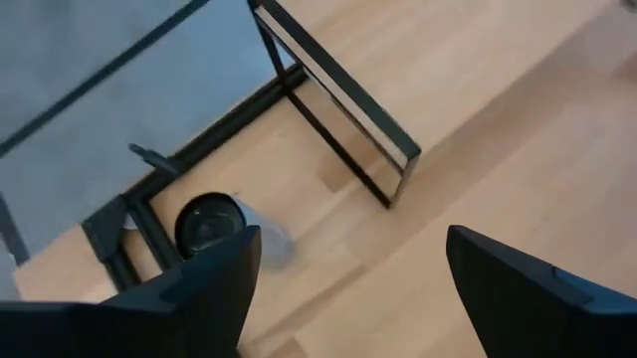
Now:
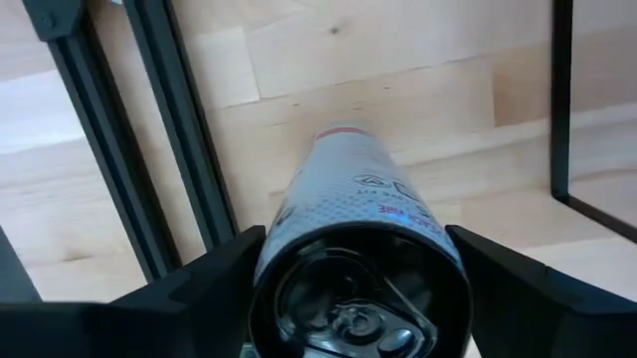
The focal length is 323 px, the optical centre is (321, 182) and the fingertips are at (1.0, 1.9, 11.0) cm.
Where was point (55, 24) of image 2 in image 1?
[107, 251]
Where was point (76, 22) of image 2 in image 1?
[116, 248]
